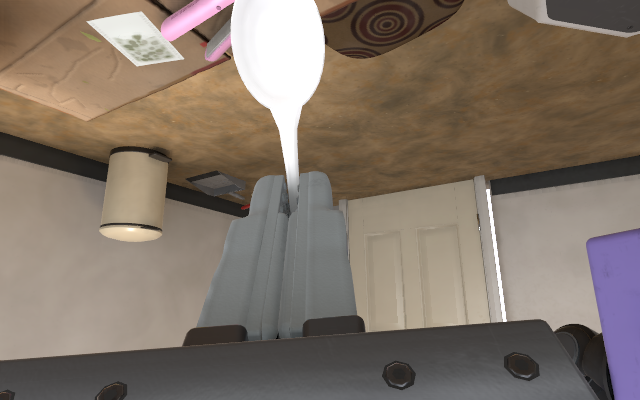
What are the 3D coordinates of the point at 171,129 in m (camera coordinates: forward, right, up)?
(1.558, -0.582, 0.276)

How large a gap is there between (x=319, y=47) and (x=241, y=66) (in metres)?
0.028

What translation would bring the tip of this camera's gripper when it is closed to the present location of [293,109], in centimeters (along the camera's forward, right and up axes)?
(-0.8, -0.1, 3.5)

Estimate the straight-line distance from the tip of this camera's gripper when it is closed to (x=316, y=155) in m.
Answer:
1.699

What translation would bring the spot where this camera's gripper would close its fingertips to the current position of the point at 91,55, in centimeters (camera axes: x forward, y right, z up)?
(27.5, -23.7, 15.8)

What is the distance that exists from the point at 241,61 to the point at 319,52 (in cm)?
2.8

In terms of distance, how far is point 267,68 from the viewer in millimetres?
146

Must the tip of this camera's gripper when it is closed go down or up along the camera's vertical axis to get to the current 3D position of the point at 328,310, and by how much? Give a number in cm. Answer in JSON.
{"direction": "down", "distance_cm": 2.1}

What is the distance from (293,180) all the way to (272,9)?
0.199 feet

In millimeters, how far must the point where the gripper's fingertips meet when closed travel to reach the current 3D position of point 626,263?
450

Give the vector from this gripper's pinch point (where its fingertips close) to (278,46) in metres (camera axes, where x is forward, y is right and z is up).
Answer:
(-0.009, -0.006, 0.058)

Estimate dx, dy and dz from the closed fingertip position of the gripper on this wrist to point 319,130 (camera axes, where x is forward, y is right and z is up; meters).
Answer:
(1.429, 0.007, 0.279)

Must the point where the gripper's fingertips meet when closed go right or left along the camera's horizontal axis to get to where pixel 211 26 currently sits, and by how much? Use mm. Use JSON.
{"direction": "left", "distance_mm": 96}

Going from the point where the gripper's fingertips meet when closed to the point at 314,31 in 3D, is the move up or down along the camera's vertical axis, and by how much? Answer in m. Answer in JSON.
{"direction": "up", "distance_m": 0.061}

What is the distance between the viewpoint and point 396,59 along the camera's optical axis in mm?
1136

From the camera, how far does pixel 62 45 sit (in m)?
0.412

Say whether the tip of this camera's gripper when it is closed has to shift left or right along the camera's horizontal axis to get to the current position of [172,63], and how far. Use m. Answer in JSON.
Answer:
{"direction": "left", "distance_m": 0.155}

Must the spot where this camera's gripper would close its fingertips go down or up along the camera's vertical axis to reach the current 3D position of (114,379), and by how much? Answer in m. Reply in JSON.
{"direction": "down", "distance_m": 0.026}

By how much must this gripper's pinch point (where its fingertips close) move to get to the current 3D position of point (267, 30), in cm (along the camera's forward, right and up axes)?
(-1.1, -1.0, 6.3)

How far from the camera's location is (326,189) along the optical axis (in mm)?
133
